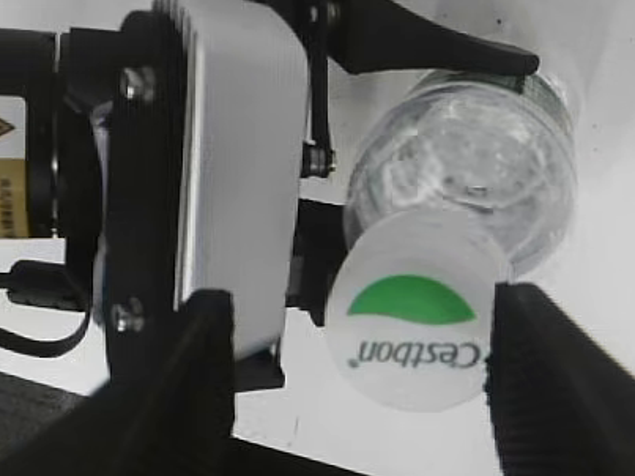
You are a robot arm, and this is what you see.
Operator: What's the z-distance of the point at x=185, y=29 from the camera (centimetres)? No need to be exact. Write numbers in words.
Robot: Thirteen centimetres.
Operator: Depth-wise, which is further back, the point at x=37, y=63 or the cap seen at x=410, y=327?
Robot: The point at x=37, y=63.
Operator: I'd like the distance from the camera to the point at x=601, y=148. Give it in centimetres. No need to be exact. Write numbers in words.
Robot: Twenty-eight centimetres.
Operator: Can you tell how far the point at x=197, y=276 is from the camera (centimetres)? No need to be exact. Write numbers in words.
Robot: Fourteen centimetres.
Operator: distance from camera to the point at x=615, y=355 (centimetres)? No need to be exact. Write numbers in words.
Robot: Thirty-one centimetres.
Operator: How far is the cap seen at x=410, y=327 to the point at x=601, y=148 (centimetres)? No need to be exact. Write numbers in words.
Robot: Eighteen centimetres.
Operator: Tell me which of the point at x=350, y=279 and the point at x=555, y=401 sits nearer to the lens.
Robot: The point at x=555, y=401.
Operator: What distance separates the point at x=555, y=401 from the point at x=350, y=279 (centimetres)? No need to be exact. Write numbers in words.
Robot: Five centimetres.
